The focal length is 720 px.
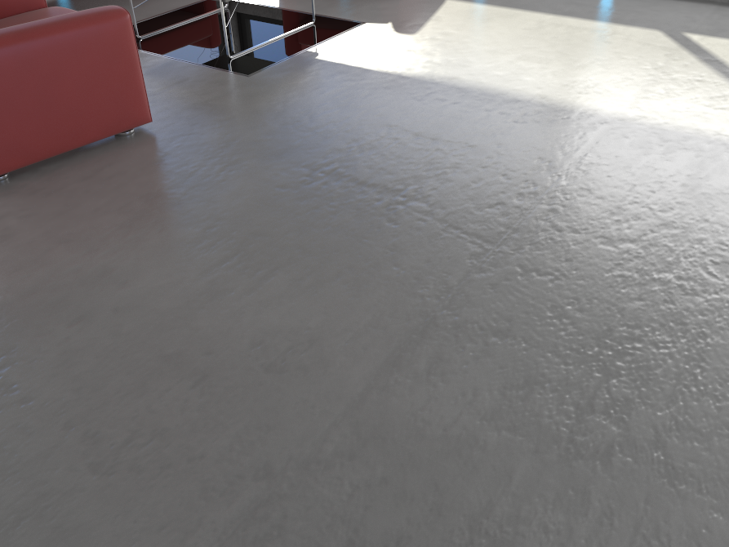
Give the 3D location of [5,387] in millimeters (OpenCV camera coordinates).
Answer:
(-1209, 384, 2442)

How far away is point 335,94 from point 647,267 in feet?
7.78

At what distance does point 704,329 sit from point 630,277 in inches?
14.7

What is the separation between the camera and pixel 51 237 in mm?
3225

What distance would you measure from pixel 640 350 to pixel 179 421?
158 cm

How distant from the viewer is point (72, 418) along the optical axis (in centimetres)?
232

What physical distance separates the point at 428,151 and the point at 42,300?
6.70ft

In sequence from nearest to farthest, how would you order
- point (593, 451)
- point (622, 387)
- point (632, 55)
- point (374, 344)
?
point (593, 451) → point (622, 387) → point (374, 344) → point (632, 55)

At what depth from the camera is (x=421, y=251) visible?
3073mm

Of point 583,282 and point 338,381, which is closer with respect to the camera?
point 338,381

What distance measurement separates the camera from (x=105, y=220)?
3.34 metres

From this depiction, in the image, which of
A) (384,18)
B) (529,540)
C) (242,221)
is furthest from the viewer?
(384,18)

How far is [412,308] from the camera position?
9.02 feet

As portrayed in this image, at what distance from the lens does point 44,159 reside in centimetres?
378

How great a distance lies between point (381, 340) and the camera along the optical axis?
260 centimetres

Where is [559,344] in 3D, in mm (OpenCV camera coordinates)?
(693, 251, 2558)

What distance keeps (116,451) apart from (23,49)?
7.33ft

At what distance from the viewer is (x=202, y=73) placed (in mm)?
4930

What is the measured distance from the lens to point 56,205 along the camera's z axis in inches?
136

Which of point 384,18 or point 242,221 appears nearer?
point 242,221

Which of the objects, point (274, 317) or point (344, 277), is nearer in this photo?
point (274, 317)

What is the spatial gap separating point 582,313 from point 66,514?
1.86 m

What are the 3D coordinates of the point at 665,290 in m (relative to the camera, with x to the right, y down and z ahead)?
(1.17, 0.07, 2.81)
